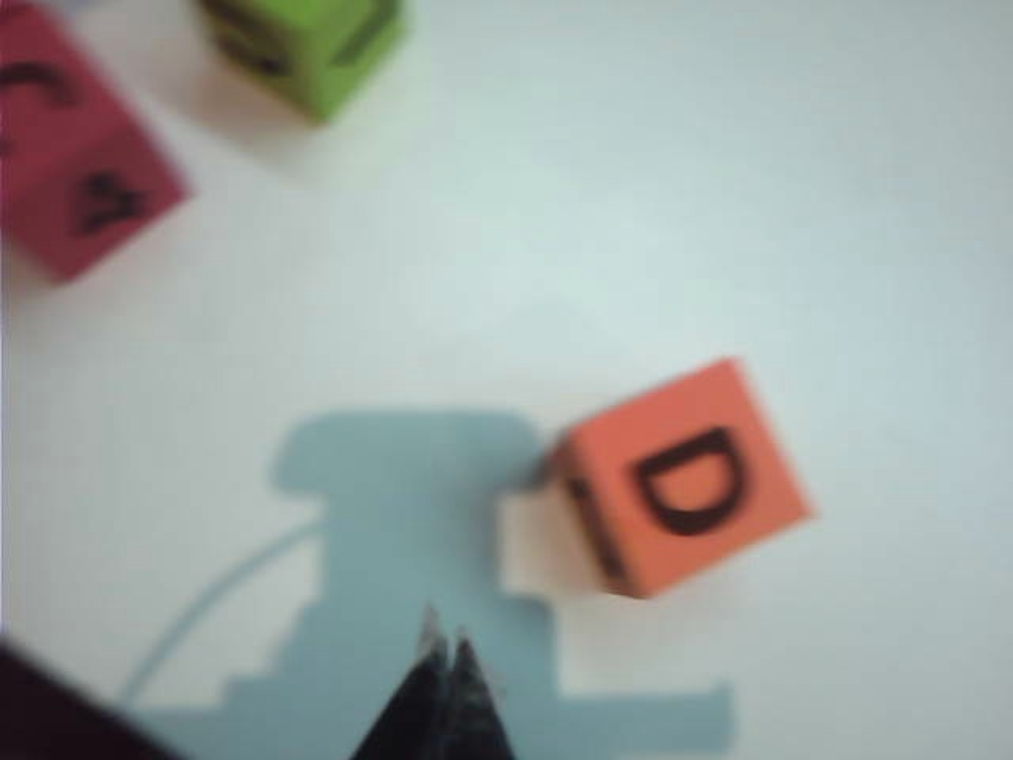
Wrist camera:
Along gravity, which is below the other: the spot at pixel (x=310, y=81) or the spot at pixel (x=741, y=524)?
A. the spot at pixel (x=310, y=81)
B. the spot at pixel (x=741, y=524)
A. the spot at pixel (x=310, y=81)
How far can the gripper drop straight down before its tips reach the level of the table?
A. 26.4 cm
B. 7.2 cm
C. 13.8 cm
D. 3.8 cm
C. 13.8 cm
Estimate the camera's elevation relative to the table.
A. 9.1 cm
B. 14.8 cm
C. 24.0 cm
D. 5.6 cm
C. 24.0 cm
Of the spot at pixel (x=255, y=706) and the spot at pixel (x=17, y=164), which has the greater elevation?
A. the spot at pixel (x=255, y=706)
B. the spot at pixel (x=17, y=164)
B. the spot at pixel (x=17, y=164)
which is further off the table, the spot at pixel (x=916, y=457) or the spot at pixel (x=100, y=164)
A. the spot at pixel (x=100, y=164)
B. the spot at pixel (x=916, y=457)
A. the spot at pixel (x=100, y=164)
